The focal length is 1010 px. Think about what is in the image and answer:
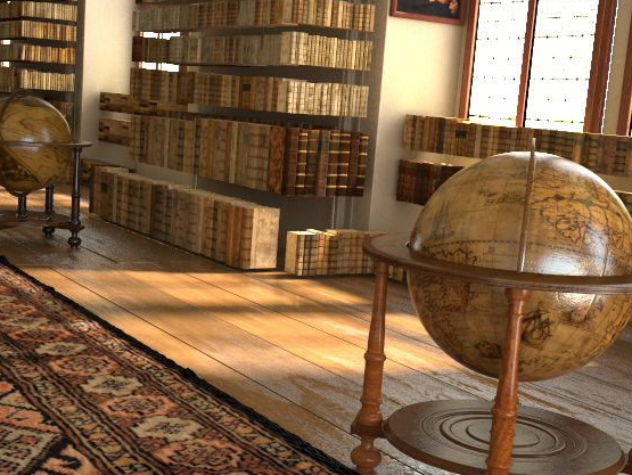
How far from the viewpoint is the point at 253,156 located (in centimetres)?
934

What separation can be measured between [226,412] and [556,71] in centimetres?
513

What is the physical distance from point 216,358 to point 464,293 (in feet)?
8.31

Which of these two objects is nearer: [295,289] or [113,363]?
[113,363]

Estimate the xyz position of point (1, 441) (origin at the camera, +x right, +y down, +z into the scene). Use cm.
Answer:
(-132, 86, 418)

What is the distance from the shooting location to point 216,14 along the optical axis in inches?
392

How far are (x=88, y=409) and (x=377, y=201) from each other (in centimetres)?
517

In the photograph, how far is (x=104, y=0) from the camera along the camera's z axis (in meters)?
15.8

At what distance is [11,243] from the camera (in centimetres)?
953

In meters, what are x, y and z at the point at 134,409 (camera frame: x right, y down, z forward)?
(-0.86, 0.82, 4.75)

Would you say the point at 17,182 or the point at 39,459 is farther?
the point at 17,182

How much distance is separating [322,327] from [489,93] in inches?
137

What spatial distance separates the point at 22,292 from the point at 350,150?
130 inches

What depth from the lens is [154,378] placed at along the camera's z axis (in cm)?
528

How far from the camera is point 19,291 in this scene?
7.24 m

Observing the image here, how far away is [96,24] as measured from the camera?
15831 millimetres

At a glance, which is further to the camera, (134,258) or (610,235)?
(134,258)

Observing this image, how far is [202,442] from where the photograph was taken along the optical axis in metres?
4.36

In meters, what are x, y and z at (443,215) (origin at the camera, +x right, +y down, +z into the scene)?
(0.48, -0.08, 3.81)

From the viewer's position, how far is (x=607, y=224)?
3684 millimetres

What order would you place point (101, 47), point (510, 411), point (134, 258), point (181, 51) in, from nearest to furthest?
1. point (510, 411)
2. point (134, 258)
3. point (181, 51)
4. point (101, 47)

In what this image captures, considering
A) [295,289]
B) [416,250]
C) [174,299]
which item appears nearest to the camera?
[416,250]

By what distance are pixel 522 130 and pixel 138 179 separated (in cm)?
459
